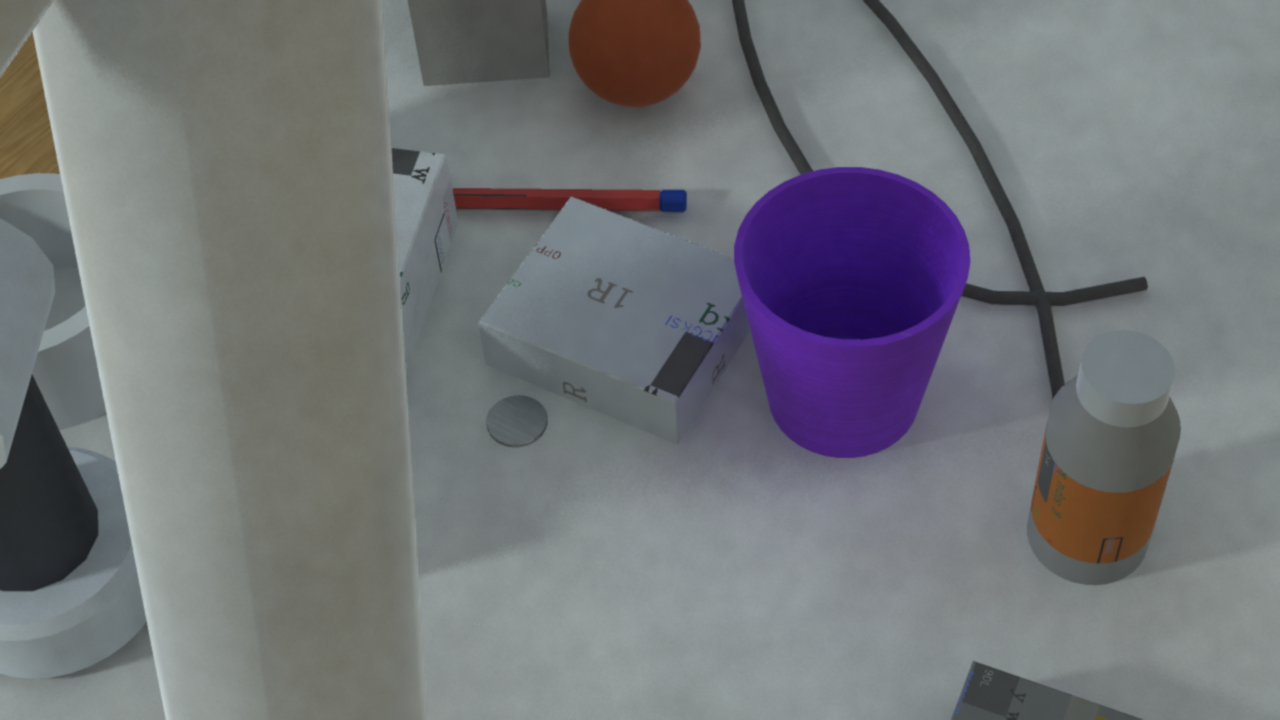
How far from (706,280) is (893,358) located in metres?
0.108

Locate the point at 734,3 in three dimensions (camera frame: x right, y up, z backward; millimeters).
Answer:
(43, 161, -899)

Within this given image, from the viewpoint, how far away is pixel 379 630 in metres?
0.435

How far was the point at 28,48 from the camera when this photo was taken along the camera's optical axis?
74.78 inches

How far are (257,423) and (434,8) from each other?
0.493 m

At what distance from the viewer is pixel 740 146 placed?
2.797ft

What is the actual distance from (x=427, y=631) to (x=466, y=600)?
1.8 cm

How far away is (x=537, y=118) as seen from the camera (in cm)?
86.8

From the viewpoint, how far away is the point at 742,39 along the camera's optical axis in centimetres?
88.5

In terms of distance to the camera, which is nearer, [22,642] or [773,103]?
[22,642]

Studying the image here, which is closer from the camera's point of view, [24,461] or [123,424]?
[123,424]

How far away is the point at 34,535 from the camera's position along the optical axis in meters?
0.671

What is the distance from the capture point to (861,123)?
85.7 cm

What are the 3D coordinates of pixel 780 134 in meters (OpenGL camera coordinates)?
(0.060, 0.096, -0.849)

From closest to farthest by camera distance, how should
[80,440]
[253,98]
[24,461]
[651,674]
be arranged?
[253,98]
[24,461]
[651,674]
[80,440]

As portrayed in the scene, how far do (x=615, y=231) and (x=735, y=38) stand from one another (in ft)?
0.486

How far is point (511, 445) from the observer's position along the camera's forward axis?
0.762 m
